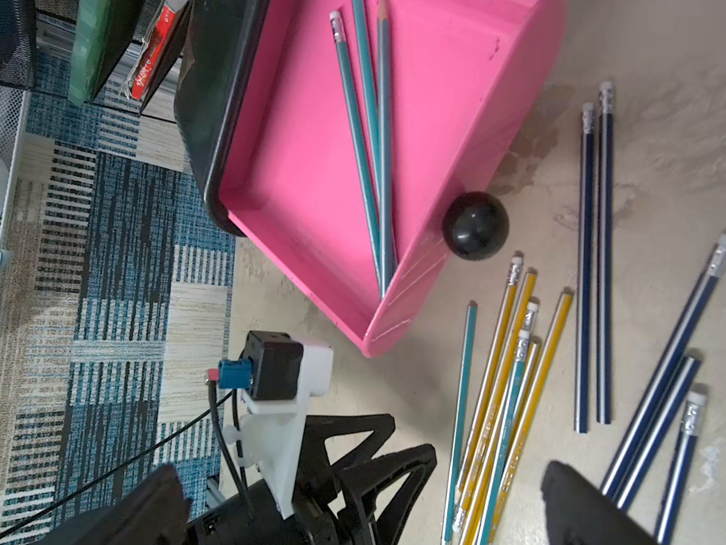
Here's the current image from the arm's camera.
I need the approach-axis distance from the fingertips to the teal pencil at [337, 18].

218 mm

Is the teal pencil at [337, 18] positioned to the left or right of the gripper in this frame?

left

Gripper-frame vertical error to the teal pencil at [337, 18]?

up 117 mm

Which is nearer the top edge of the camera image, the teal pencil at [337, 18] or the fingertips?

the teal pencil at [337, 18]

